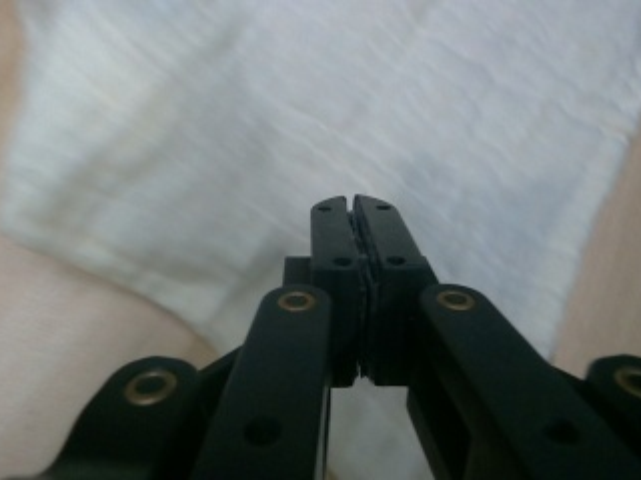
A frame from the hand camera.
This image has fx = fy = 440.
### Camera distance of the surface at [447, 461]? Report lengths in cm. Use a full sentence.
From the lens, the surface at [447, 461] is about 6.7 centimeters away.

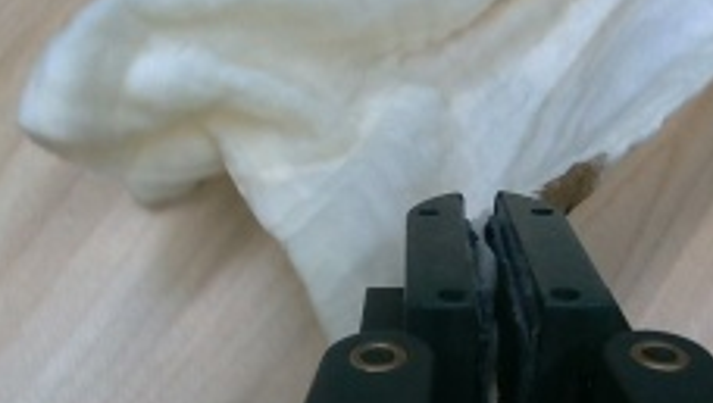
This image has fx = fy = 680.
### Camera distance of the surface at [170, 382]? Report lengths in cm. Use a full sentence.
From the lens, the surface at [170, 382] is about 14.1 centimeters away.

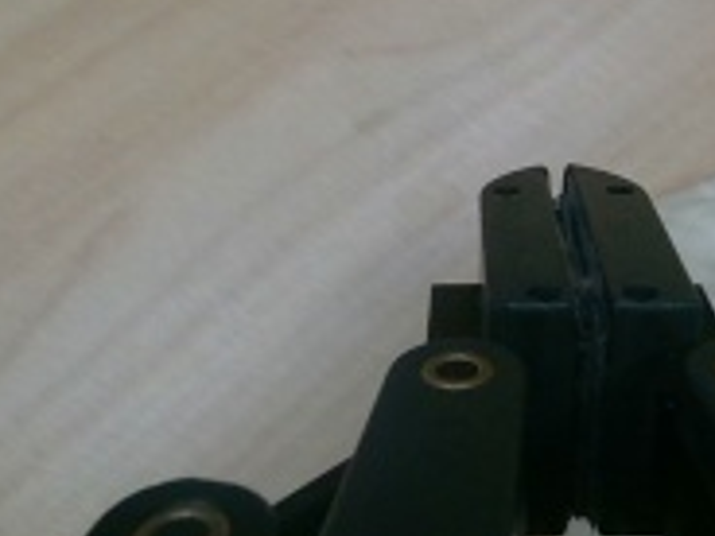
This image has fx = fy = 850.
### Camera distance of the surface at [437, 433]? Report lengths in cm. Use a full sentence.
From the lens, the surface at [437, 433] is about 6.8 centimeters away.

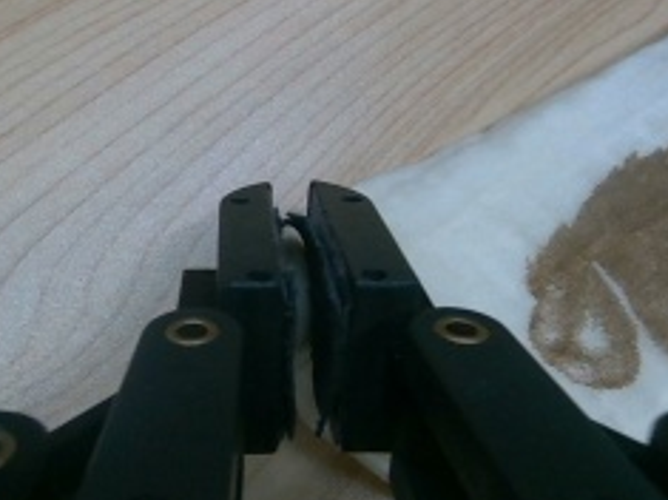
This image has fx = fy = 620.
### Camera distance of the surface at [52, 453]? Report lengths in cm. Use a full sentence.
From the lens, the surface at [52, 453] is about 5.8 centimeters away.

